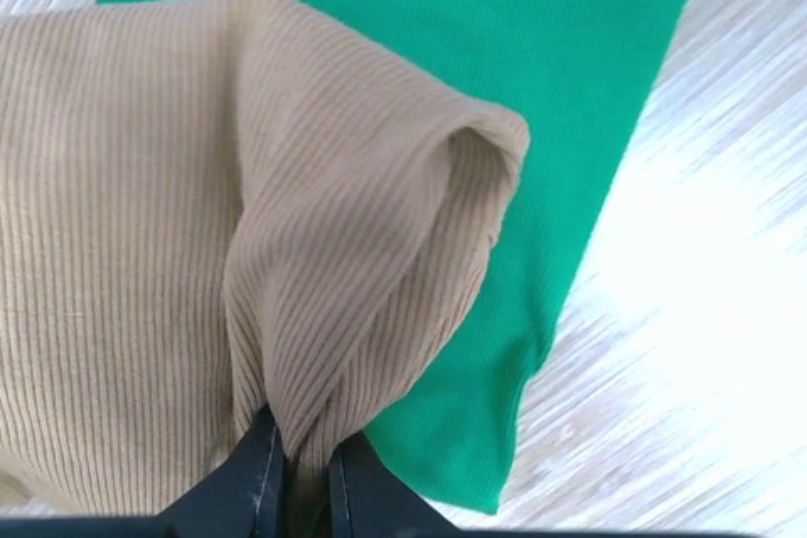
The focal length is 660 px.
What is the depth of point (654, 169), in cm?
20.3
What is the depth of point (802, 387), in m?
0.208
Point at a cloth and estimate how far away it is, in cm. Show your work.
Location: (95, 233)
Endpoints: (20, 501), (180, 0)
Size in pixels = sqrt((180 - 20)**2 + (501 - 0)**2) = 526 px
Physical size ~ 11.9 cm
Depth = focal length * physical size / size in pixels = 660 * 11.9 / 526 = 14.9 cm
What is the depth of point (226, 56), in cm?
13.5
